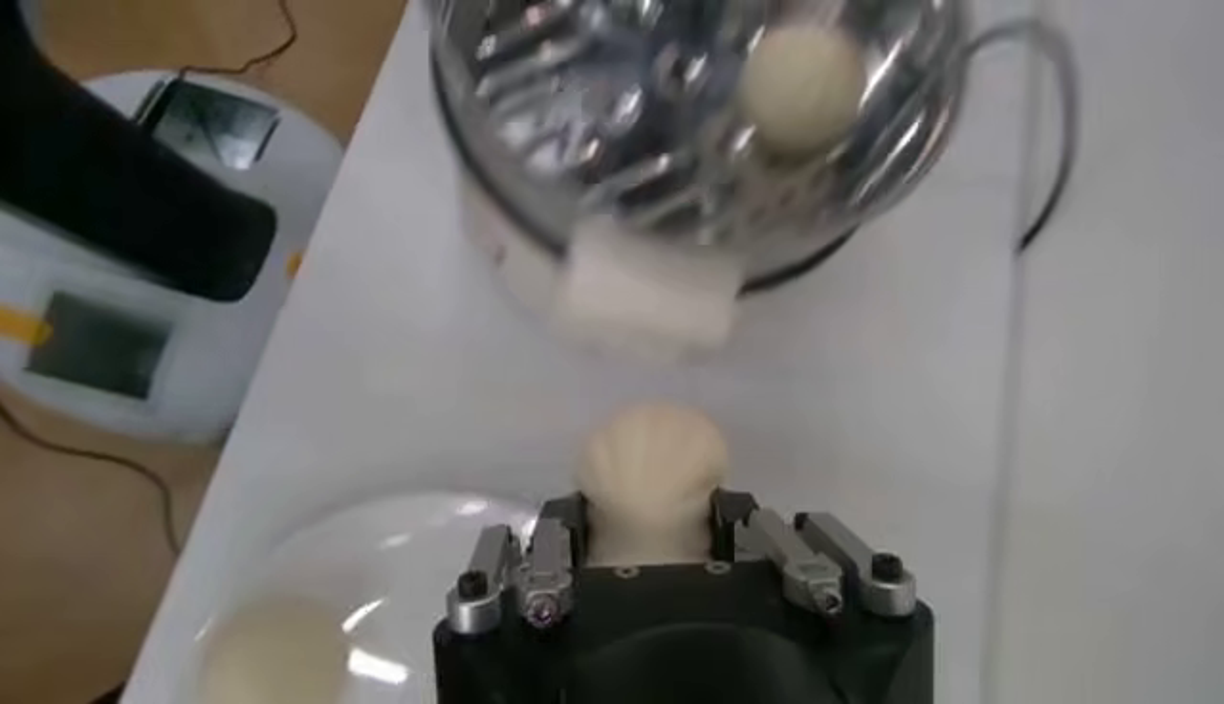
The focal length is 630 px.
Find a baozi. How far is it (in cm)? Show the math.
Location: (809, 77)
Edge pixels: (739, 89), (865, 89)
Size in the image = 865 - 739 = 126 px
Physical size ≈ 7.3 cm
Distance = focal length · physical size / size in the image = 630 · 7.3 / 126 = 36.5 cm
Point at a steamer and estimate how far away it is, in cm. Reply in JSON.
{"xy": [651, 115], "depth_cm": 38.0}
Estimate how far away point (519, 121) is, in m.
0.364
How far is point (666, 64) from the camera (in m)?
0.391
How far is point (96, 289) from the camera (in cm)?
87.1
